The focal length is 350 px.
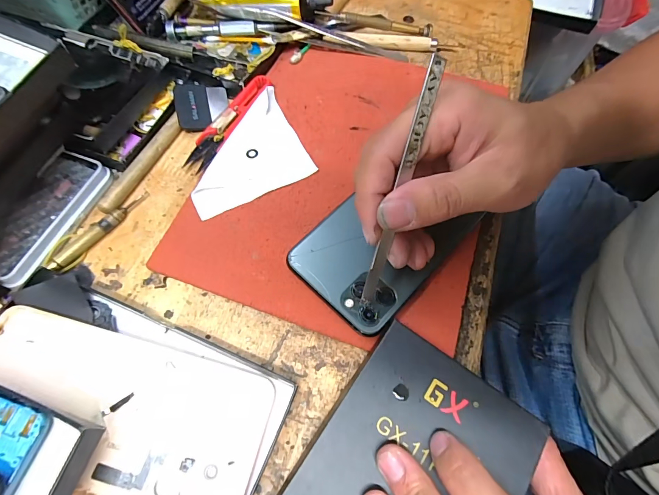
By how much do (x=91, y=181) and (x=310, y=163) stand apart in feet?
0.50

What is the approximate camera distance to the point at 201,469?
17.6cm

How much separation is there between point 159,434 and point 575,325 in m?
0.35

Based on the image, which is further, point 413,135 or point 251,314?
point 251,314

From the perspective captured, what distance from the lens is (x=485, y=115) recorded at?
16.4 centimetres

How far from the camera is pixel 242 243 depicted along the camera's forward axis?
0.764ft

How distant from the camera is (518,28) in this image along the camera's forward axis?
340 millimetres

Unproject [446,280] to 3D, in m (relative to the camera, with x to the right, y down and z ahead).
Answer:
(0.075, 0.021, 0.223)

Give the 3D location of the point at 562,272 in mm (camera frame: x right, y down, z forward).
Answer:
(258, 27, 384)

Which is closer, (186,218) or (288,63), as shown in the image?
(186,218)

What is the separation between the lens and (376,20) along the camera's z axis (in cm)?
31.0

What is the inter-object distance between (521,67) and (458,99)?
21.4cm

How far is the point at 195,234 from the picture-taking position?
235 millimetres

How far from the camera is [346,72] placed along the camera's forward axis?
306 millimetres

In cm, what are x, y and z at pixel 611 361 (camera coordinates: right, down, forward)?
(22.6, 9.1, 27.8)

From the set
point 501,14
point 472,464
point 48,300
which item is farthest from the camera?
point 501,14

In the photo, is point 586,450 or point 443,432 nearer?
point 443,432

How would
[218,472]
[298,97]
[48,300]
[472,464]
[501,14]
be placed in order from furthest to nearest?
[501,14], [298,97], [48,300], [218,472], [472,464]

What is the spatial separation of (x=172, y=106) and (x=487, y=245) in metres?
0.26

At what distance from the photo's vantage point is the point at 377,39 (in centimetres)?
31.7

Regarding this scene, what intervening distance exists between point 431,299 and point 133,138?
253mm

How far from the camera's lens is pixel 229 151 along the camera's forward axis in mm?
261

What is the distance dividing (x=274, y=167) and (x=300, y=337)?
0.416 ft
